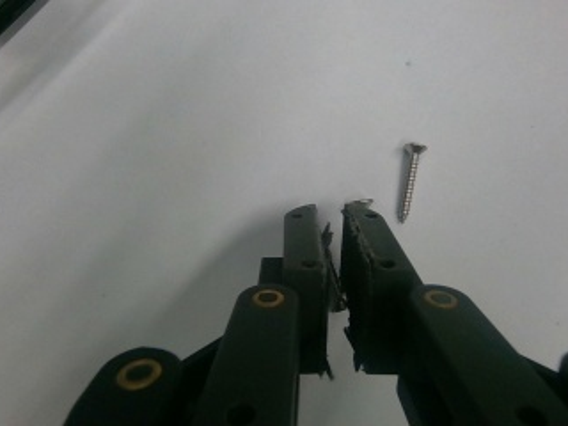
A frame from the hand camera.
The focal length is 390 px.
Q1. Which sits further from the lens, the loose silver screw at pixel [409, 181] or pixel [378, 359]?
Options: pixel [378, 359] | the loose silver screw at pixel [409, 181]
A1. the loose silver screw at pixel [409, 181]

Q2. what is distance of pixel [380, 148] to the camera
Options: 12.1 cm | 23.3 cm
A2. 12.1 cm

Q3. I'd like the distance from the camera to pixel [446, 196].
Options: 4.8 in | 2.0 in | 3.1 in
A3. 4.8 in

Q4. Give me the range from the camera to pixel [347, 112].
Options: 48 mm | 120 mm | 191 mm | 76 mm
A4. 120 mm

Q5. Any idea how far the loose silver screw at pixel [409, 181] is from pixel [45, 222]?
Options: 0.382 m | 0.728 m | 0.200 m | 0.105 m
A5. 0.105 m

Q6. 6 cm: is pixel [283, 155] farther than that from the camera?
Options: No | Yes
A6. Yes

